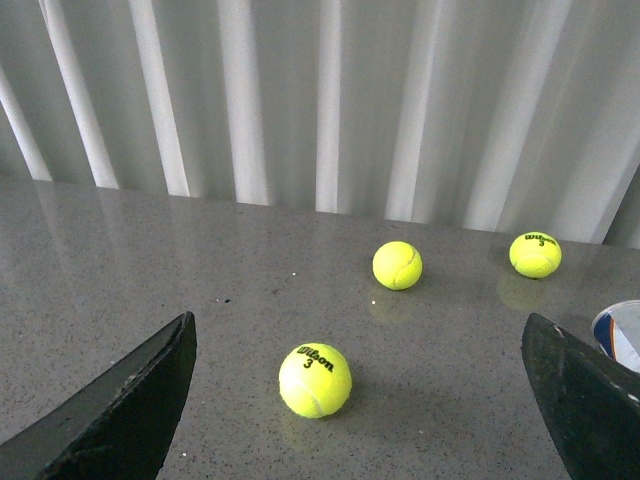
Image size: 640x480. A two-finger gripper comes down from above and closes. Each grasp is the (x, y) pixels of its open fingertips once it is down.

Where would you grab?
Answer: [[365, 265], [429, 271]]

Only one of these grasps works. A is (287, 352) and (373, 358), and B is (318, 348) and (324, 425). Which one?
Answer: B

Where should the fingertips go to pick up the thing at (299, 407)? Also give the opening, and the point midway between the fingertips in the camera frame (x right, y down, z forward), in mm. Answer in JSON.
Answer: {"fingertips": [[268, 381], [362, 386]], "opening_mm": 87, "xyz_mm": [-4, 129, 374]}

